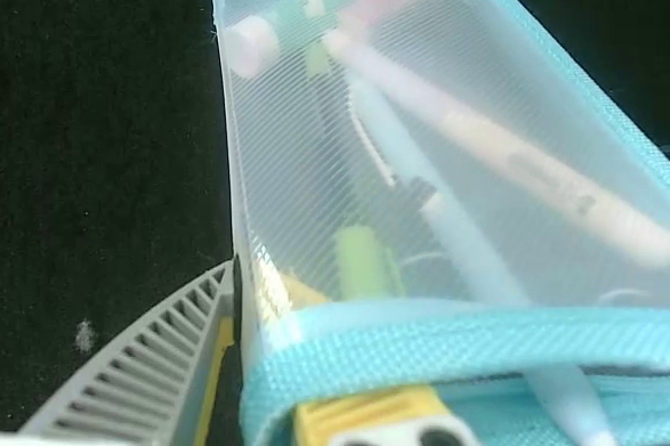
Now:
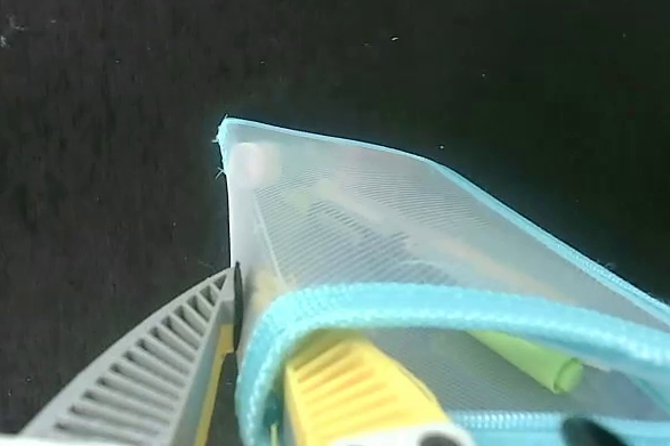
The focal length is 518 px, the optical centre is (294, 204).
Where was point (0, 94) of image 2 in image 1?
out of view
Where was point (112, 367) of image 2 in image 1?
on the gripper
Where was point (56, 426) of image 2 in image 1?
on the gripper
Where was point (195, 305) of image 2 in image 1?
on the gripper
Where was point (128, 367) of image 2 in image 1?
on the gripper
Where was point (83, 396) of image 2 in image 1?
on the gripper
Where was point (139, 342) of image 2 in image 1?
on the gripper
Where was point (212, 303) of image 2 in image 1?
on the gripper
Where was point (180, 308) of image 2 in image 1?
on the gripper
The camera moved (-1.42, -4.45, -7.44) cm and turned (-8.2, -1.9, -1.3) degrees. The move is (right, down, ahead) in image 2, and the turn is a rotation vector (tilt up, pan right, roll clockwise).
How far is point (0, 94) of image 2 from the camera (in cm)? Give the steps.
Match in image 1: out of view, so can't triangulate
Depth ~ 30.7 cm
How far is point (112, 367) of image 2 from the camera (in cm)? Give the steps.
Match in image 1: it moves with the camera, so can't triangulate
Depth ~ 9.3 cm
